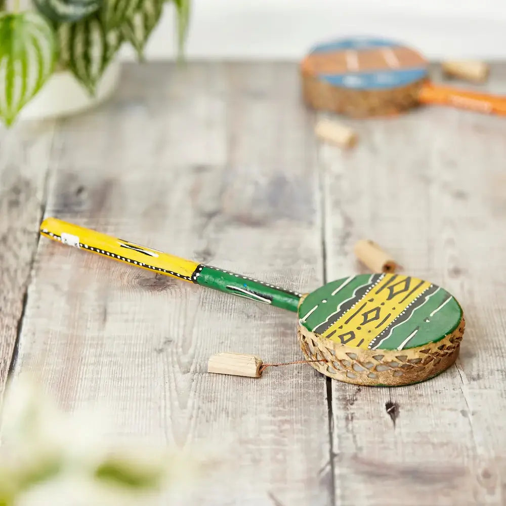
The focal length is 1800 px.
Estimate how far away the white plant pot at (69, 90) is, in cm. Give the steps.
Opposite edges: (18, 120), (119, 63)
Actual size ≈ 7.5 cm
Apparent size = √((119 - 18)² + (120 - 63)²) = 116 px
Distance = focal length · actual size / apparent size = 1800 · 7.5 / 116 = 116.4 cm
